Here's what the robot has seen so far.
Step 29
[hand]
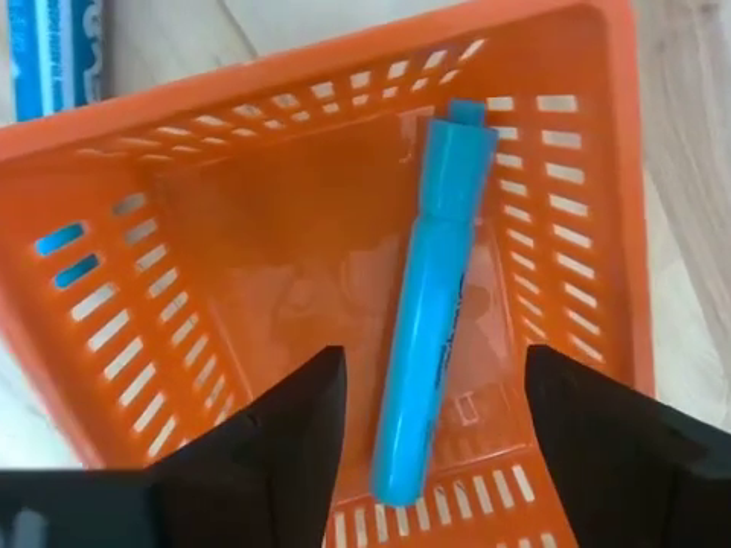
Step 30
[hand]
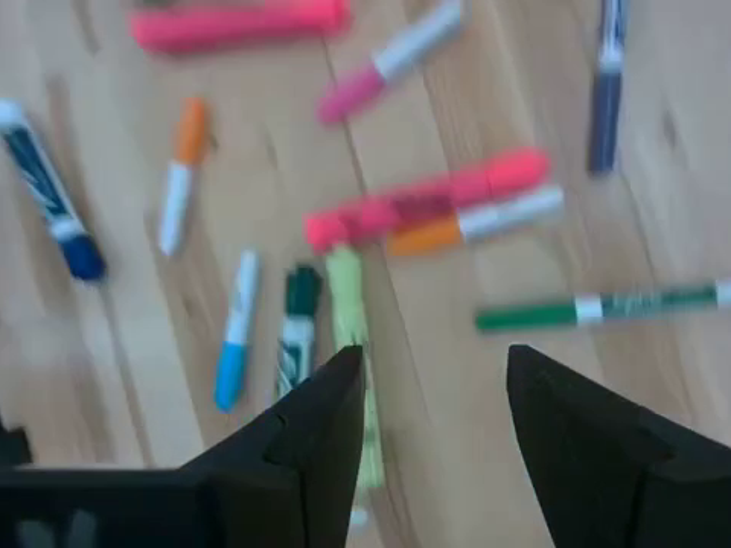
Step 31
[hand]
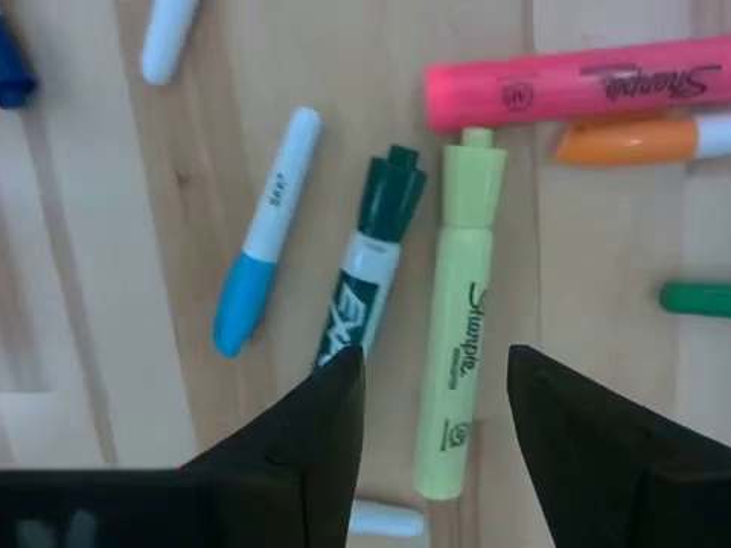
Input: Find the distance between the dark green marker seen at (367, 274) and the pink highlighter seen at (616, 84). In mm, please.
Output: About 88 mm
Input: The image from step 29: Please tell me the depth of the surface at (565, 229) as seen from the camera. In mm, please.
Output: About 108 mm
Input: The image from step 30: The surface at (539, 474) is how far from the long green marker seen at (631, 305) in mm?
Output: About 163 mm
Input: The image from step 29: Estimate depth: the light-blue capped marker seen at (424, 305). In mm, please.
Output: About 130 mm
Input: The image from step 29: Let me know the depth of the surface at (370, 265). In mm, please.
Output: About 146 mm
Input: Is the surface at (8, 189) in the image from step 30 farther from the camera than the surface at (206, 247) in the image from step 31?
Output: Yes
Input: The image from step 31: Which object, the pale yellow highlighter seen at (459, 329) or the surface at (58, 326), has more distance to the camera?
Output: The surface at (58, 326)
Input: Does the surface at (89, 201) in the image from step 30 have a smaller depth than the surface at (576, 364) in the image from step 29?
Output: No
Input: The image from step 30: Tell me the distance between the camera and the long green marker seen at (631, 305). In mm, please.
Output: About 222 mm
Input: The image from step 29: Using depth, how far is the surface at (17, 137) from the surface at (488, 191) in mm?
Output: About 106 mm
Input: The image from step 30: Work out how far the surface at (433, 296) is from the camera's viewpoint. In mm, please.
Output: About 252 mm
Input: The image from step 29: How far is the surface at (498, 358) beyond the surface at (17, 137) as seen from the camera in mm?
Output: About 85 mm
